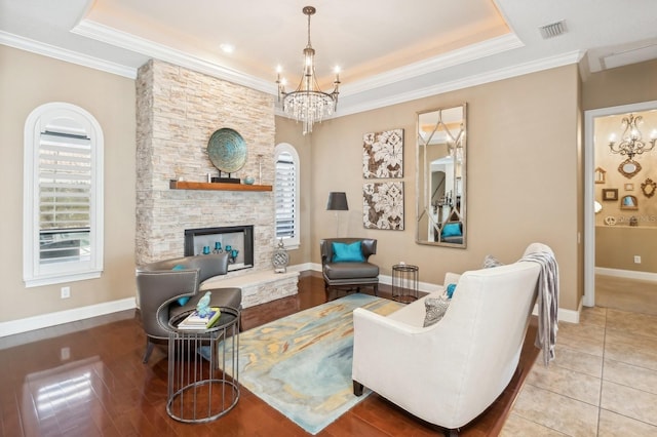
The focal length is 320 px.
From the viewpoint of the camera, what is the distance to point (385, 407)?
7.55 ft

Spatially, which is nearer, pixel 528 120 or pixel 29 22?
pixel 29 22

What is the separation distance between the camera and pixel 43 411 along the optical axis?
7.38ft

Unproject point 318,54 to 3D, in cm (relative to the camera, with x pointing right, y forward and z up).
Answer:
(-14, 452, 230)

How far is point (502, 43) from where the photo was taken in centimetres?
379

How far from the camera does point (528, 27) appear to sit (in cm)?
332

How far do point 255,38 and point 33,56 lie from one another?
2488mm

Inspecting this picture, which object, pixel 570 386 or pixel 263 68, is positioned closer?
pixel 570 386

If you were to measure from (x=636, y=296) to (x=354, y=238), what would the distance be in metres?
4.41

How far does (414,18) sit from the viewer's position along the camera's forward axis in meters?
3.69

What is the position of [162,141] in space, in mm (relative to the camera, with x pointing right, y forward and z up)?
(-2142, 4168, 1002)

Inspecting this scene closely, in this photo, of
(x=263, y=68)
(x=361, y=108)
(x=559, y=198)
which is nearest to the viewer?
(x=559, y=198)

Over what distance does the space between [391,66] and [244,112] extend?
2.37 metres

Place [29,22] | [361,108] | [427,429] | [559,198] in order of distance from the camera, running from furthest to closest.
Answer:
[361,108], [559,198], [29,22], [427,429]

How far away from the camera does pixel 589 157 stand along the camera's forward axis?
450 cm

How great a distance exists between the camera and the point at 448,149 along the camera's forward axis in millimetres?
4902

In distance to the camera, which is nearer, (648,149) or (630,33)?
(630,33)

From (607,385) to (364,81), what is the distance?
4.64m

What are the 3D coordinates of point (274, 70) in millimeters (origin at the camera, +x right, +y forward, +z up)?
(-854, 5109, 2350)

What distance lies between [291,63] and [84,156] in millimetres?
3013

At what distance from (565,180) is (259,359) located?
4.07 meters

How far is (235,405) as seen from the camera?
2320mm

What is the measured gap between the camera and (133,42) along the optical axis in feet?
12.5
